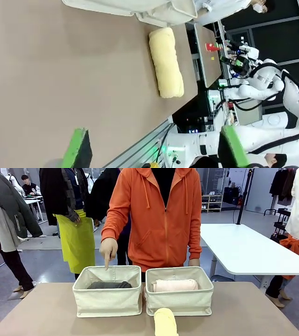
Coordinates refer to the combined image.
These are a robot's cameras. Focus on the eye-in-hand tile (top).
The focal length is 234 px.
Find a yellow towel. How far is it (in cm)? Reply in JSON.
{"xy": [166, 61], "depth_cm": 68.9}
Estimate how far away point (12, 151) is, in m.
0.252
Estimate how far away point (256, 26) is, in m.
3.937
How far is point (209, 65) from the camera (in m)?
2.278
